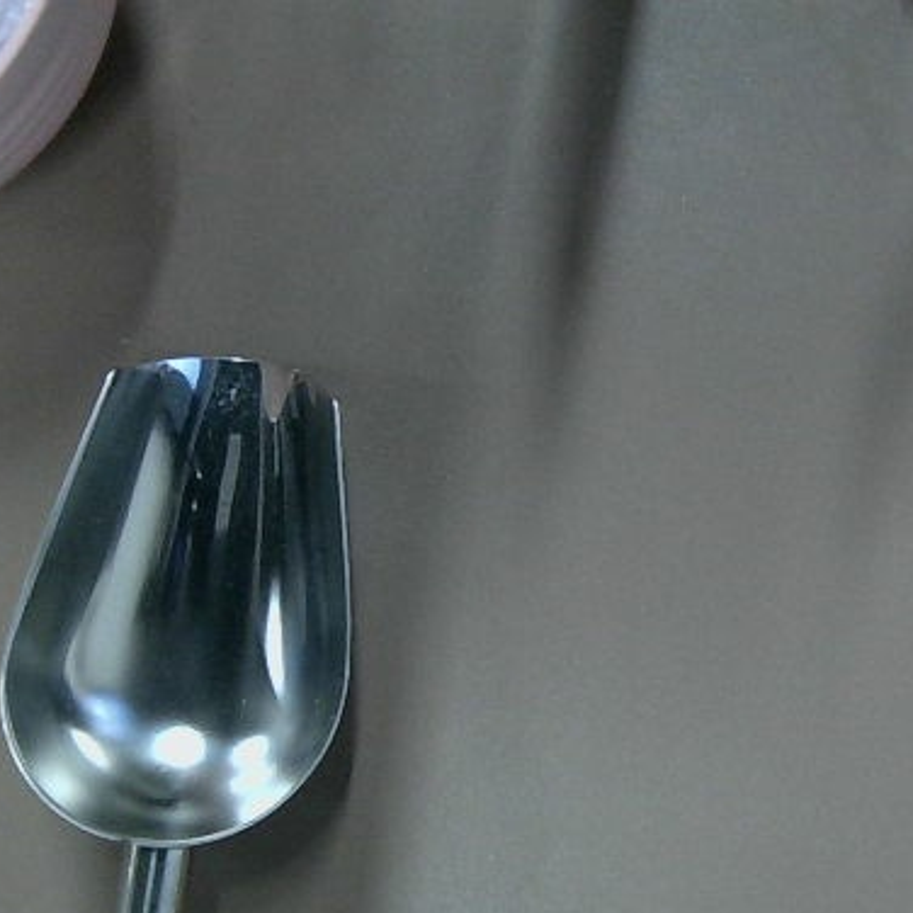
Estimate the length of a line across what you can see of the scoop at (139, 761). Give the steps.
True size ≈ 8.6 cm
Opposite edges: (13, 761), (324, 761)
Size in the image = 324 - 13 = 311 px
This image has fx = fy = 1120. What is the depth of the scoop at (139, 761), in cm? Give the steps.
Depth = focal length × true size / size in the image = 1120 × 8.6 / 311 = 31.0 cm
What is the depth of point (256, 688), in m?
0.339
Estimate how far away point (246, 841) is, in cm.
36.2
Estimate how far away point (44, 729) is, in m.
0.321
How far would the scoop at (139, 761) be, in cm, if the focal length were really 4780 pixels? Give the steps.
Depth = focal length × true size / size in the image = 4780 × 8.6 / 311 = 132.2 cm
